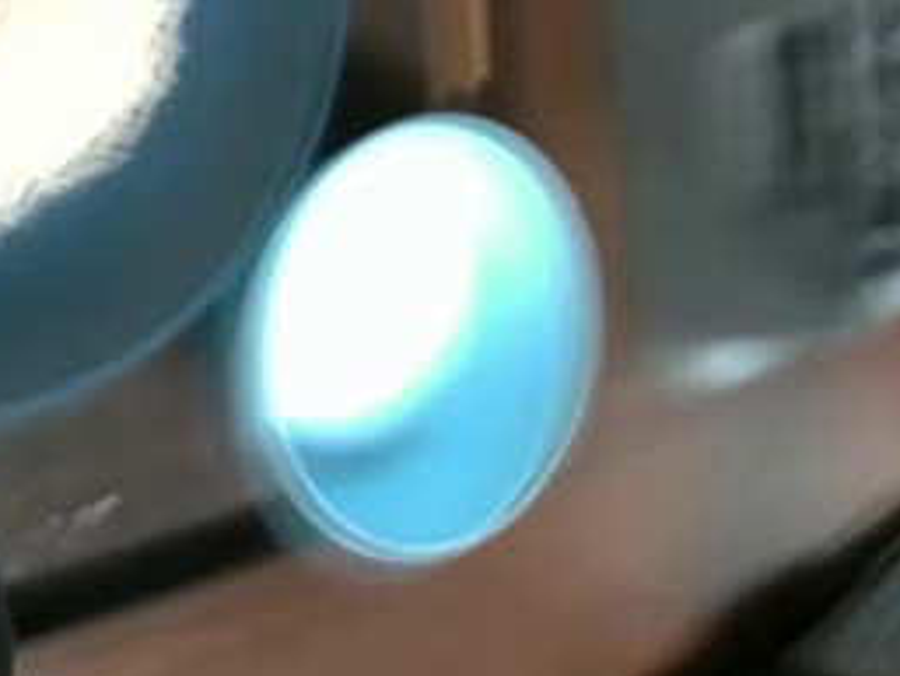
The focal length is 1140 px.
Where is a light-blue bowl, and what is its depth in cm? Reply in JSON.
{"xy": [418, 323], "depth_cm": 35.8}
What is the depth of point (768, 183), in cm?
40.2
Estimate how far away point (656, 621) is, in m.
0.443
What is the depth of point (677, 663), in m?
0.452
